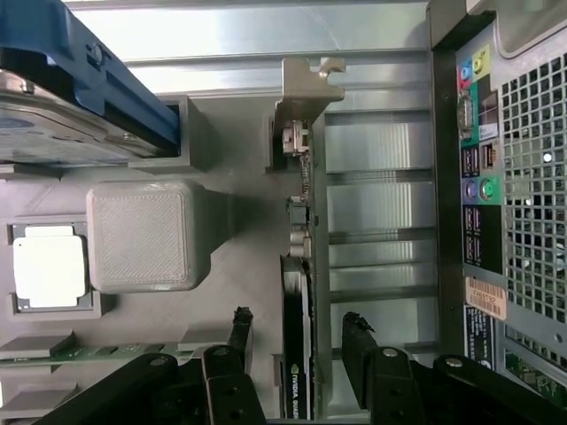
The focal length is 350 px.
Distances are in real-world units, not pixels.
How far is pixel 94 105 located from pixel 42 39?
2.9cm

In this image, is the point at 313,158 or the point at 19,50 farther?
the point at 313,158

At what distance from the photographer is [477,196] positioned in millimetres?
201

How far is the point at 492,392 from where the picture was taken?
0.084 m

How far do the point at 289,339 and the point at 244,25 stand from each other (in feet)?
0.646

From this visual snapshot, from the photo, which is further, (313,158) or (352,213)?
(352,213)

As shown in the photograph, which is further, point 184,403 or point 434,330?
point 434,330

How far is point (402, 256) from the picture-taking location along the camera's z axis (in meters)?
0.236

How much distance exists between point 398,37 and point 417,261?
0.150m

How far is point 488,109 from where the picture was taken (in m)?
0.187

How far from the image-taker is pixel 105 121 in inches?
4.55

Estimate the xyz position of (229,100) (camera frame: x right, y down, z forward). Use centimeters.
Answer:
(-3.4, -7.5, 22.3)

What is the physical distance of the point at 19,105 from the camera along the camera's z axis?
0.304 ft

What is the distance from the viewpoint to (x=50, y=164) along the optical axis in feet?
0.664

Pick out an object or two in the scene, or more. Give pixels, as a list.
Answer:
- grey tray [230, 229]

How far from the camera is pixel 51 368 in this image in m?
0.203

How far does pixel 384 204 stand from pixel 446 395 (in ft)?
0.511

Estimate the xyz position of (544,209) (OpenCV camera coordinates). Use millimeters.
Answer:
(116, -3, 153)
